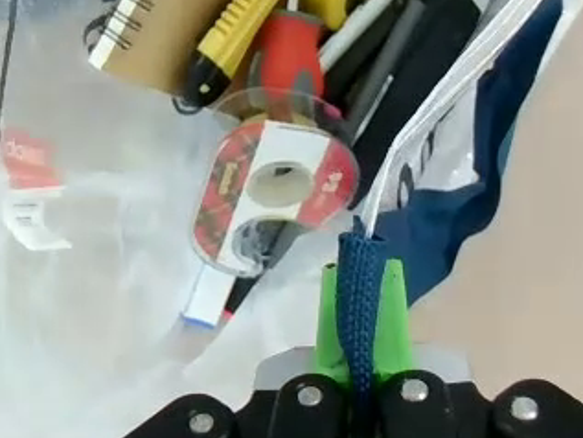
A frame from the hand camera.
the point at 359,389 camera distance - 12 centimeters.
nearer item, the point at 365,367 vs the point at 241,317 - The point at 365,367.
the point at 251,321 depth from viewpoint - 38 centimeters.
